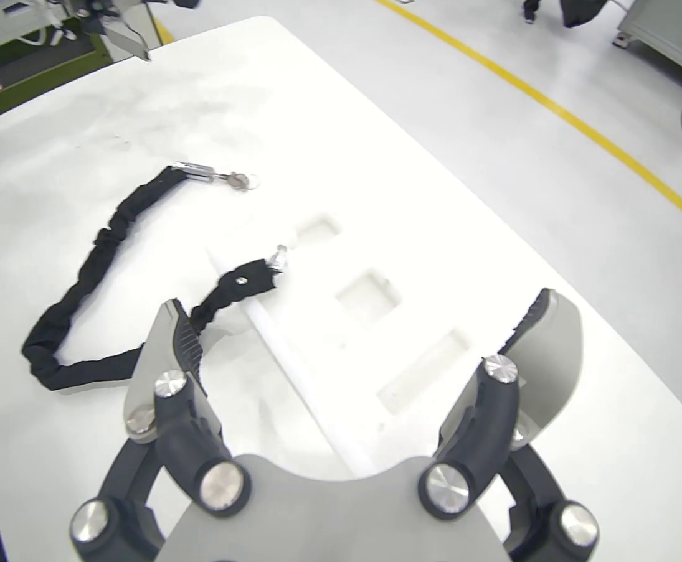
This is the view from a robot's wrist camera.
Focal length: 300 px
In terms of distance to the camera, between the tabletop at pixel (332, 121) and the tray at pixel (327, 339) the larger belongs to the tabletop.
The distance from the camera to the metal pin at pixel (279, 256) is 28.9 centimetres.
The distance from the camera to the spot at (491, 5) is 198.8 centimetres.
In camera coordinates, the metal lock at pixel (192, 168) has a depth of 37.5 centimetres.
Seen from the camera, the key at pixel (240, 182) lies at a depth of 37.1 centimetres.
